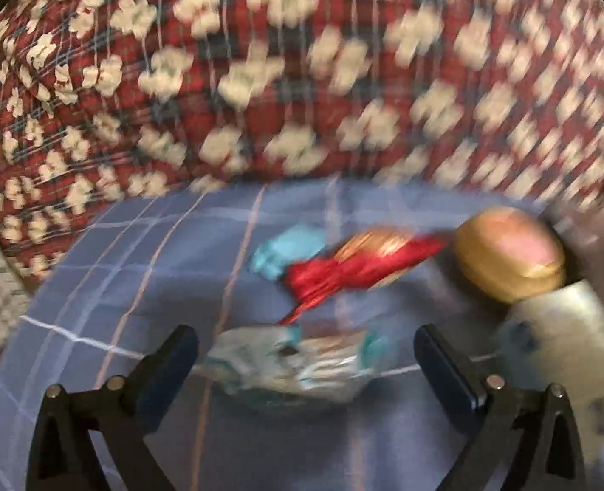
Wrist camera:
farther item, the blue checked sheet near (143,286) vs point (506,294): The blue checked sheet near (143,286)
lens-to-light blue scrap near (279,252) distance: 21.4cm
dist the blue checked sheet near (143,286) to point (319,256): 17.1cm
depth of point (259,136): 30.7cm
point (259,136) to the light blue scrap near (279,252) dist: 17.6cm
point (116,368) → point (453,284) length: 29.3cm
distance between point (244,132) and point (506,294): 32.9cm
nearest pick (point (244,132), point (319,256)): Point (319,256)
